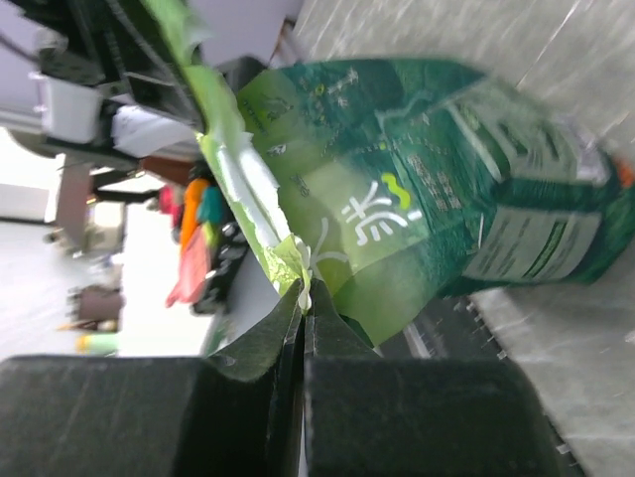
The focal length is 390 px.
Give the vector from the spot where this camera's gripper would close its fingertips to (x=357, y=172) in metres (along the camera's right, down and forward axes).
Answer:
(0.020, -0.047, 0.026)

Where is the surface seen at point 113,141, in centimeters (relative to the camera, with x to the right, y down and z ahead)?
(-31.9, -14.3, 58.5)

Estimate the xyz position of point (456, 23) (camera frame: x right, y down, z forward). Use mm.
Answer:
(116, -187, 340)

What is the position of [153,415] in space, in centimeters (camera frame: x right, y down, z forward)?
(-1.4, 1.4, 3.1)

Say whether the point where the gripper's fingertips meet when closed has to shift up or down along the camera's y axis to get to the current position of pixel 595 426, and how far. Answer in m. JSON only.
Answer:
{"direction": "down", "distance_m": 0.089}

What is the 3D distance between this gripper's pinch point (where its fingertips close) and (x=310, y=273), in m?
0.01

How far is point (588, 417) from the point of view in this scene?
0.22 m

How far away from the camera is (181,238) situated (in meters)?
0.88

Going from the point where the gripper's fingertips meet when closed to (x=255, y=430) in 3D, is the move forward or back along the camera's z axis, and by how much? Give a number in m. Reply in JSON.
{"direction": "back", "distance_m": 0.093}

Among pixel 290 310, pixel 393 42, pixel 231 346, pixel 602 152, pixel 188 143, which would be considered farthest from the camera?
pixel 188 143

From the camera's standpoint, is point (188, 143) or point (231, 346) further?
point (188, 143)

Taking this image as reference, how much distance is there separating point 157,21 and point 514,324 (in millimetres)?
304

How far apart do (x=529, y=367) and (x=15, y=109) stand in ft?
3.20

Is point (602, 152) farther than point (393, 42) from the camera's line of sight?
No

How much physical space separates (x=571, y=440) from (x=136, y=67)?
0.36 m

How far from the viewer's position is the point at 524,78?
0.28 metres

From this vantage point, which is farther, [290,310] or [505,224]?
[505,224]

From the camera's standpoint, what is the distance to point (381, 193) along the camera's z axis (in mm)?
167

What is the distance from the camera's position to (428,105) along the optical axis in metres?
0.19

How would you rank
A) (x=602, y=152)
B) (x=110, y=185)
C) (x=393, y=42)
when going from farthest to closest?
(x=110, y=185) → (x=393, y=42) → (x=602, y=152)

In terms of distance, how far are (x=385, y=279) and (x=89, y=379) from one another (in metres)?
0.13

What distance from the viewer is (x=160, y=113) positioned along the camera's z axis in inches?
10.67

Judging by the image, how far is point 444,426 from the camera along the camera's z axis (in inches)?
1.18

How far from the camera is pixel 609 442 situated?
211mm

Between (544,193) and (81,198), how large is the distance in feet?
3.17

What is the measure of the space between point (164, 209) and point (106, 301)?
1405mm

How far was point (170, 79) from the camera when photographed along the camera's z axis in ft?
0.79
